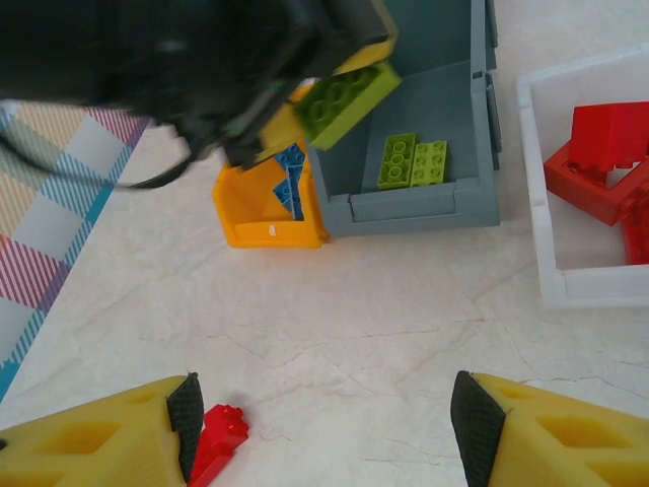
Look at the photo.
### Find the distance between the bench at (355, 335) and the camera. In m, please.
approximately 0.365m

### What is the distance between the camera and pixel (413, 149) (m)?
approximately 0.404m

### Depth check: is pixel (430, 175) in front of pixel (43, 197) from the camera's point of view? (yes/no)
yes

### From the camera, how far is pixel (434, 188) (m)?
approximately 0.331m

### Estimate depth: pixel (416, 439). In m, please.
approximately 0.303m

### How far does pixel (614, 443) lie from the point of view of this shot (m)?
approximately 0.062m

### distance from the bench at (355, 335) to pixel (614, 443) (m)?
approximately 0.308m

